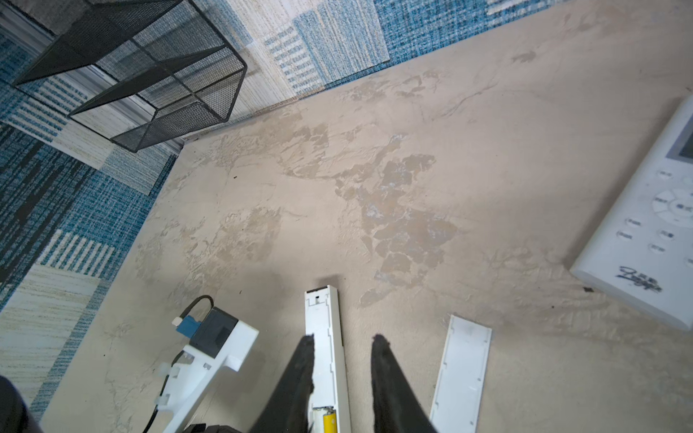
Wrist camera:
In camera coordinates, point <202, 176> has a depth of 52.2 cm.
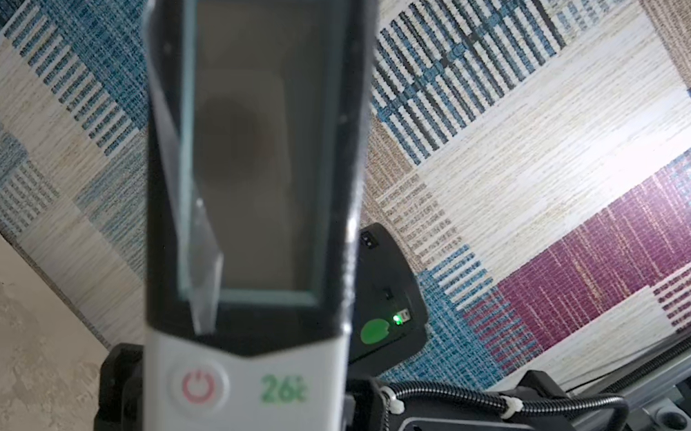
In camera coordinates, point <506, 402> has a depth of 37.7 cm.
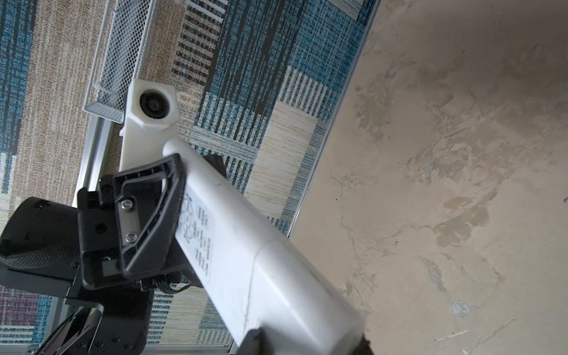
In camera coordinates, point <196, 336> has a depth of 70.9 cm.
